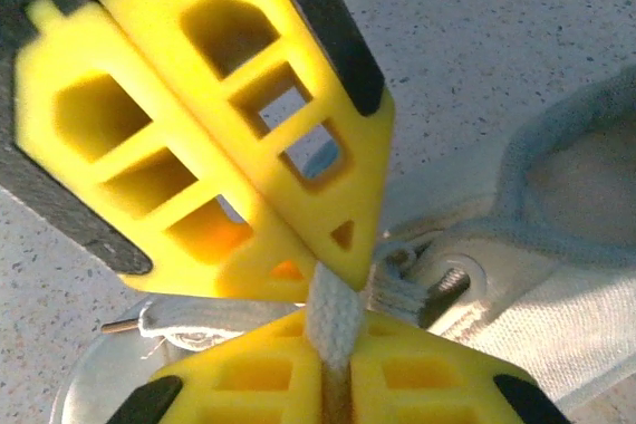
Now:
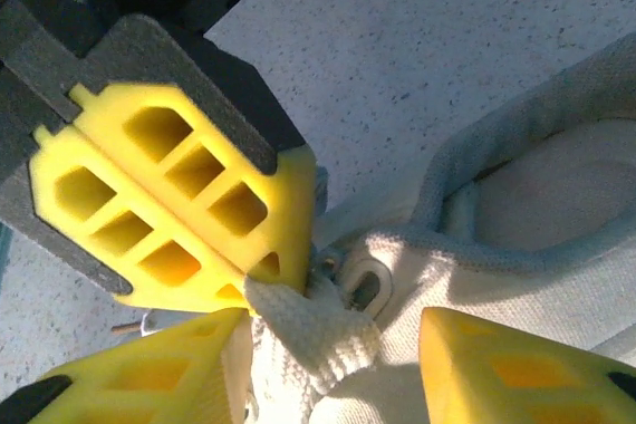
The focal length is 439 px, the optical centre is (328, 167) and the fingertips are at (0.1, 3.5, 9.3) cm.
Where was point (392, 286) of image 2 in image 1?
[486, 288]
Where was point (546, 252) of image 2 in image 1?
out of view
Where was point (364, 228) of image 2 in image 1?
[424, 217]
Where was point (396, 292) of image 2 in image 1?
[491, 296]
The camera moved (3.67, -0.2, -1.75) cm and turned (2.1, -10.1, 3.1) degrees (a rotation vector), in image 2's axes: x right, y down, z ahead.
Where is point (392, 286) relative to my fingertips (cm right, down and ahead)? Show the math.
In image 1: (486, 288)
Lens distortion: small
Without the rotation = (486, 288) rotated by (-2.1, 10.1, -3.1) degrees = (590, 305)
Disparity in x = 590 - 392 = 198 px
Pixels from centre = 590 - 328 = 262 px
Depth = (focal length × move right - pixels from centre × move ahead) / disparity = (439 × 3.67 - 262 × (-1.75)) / 198 = (1611.13 - (-458.5)) / 198 = 2069.63 / 198 = 10.5 cm
Right of the camera = (x - centre x) × depth / focal length = (392 - 328) × 10.5 / 439 = 1.5 cm
Down from the camera = (y - centre y) × depth / focal length = (286 - 167) × 10.5 / 439 = 2.8 cm
From the fingertips = (right, down, depth) - fingertips = (1.5, 2.8, 10.5) - (0.1, 3.5, 9.3) = (1.4, -0.7, 1.2) cm
Between the fingers? maybe
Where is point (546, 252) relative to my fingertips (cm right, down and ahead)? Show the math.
In image 1: out of view, so can't triangulate
Estimated depth ≈ 9.8 cm
Right of the camera = (x - centre x) × depth / focal length = (546 - 328) × 9.8 / 439 = 4.9 cm
Down from the camera = (y - centre y) × depth / focal length = (252 - 167) × 9.8 / 439 = 1.9 cm
From the fingertips = (right, down, depth) - fingertips = (4.9, 1.9, 9.8) - (0.1, 3.5, 9.3) = (4.8, -1.6, 0.5) cm
Between the fingers? maybe
